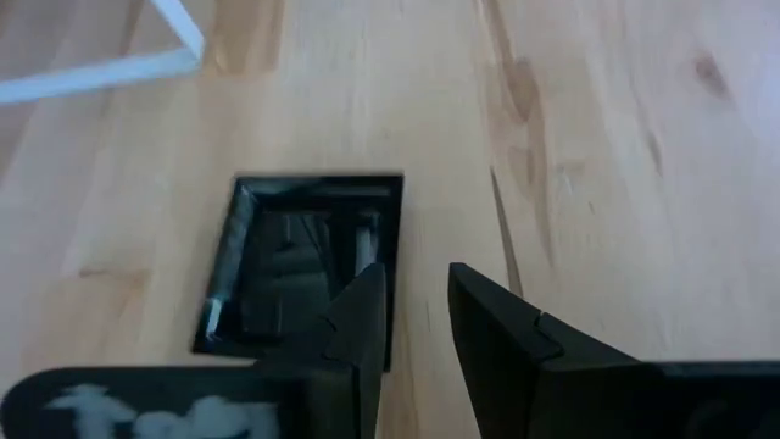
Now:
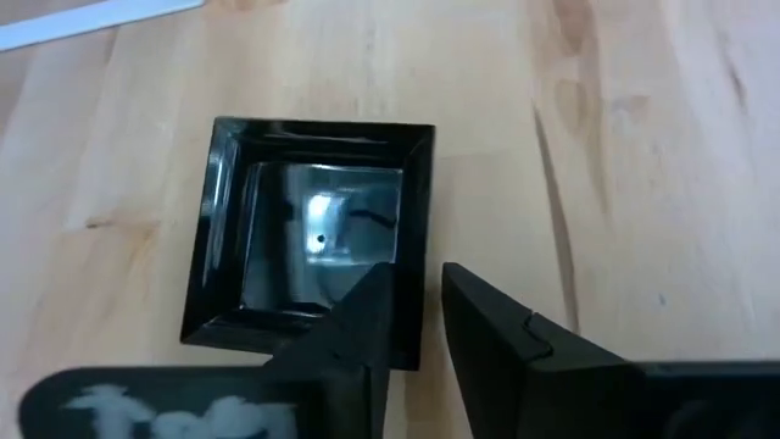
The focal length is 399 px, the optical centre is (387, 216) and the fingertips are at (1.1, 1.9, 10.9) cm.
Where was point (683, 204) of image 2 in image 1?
[614, 255]
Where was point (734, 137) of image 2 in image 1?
[653, 196]
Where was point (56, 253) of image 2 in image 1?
[49, 299]
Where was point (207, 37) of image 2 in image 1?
[202, 99]
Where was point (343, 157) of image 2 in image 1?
[331, 204]
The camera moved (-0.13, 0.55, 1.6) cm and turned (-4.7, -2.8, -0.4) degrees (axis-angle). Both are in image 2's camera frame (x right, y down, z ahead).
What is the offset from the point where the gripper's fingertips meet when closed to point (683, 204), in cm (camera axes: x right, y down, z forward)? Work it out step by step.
Match in image 1: (614, 255)
Lens distortion: small
With the camera's turn undone = (614, 255) rotated by (4.7, 2.8, 0.4) degrees = (639, 224)
Parallax in x = 639 - 683 = -44 px
Pixels from centre = 639 - 387 = 252 px
Depth = (focal length * move right - pixels from centre * move ahead) / parallax = (399 * (-0.13) - 252 * 1.6) / (-44) = (-51.87 - 403.2) / (-44) = -455.07 / (-44) = 10.3 cm
Right of the camera ≈ 7.8 cm
Down from the camera ≈ -0.3 cm
Offset = (right, down, depth) - fingertips = (7.8, -0.3, 10.3) - (1.1, 1.9, 10.9) = (6.7, -2.2, -0.6) cm
Between the fingers? no
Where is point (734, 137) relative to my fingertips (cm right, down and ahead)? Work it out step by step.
Match in image 1: (653, 196)
Lens distortion: small
With the camera's turn undone = (653, 196) rotated by (4.7, 2.8, 0.4) degrees = (685, 164)
Parallax in x = 685 - 734 = -49 px
Pixels from centre = 685 - 387 = 298 px
Depth = (focal length * move right - pixels from centre * move ahead) / parallax = (399 * (-0.13) - 298 * 1.6) / (-49) = (-51.87 - 476.8) / (-49) = -528.67 / (-49) = 10.8 cm
Right of the camera = (x - centre x) * depth / focal length = (734 - 387) * 10.8 / 399 = 9.4 cm
Down from the camera = (y - centre y) * depth / focal length = (137 - 216) * 10.8 / 399 = -2.1 cm
Offset = (right, down, depth) - fingertips = (9.4, -2.1, 10.8) - (1.1, 1.9, 10.9) = (8.3, -4.0, -0.1) cm
Between the fingers? no
